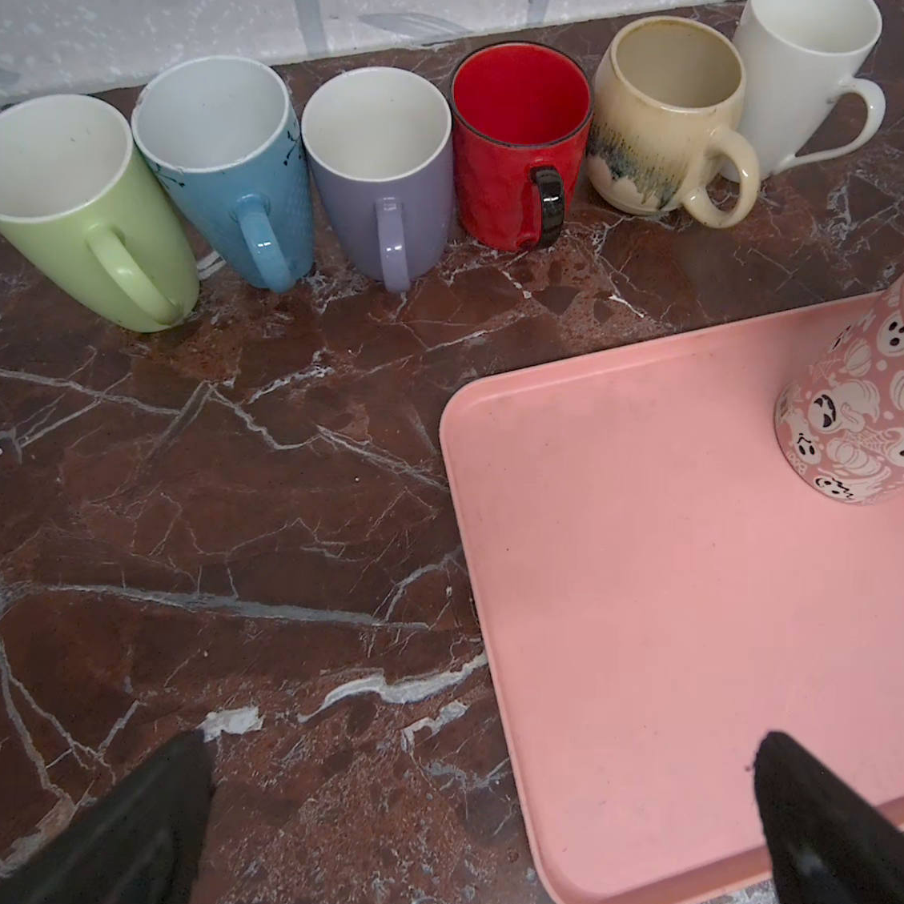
> To avoid a collision with the cream mug seen at (670, 78), should the gripper sidestep left or right?
Left
> gripper left or right of the green mug seen at (56, 178)?
Right
> gripper needs to back off from the cream mug seen at (670, 78) — up or down in the frame?
Down
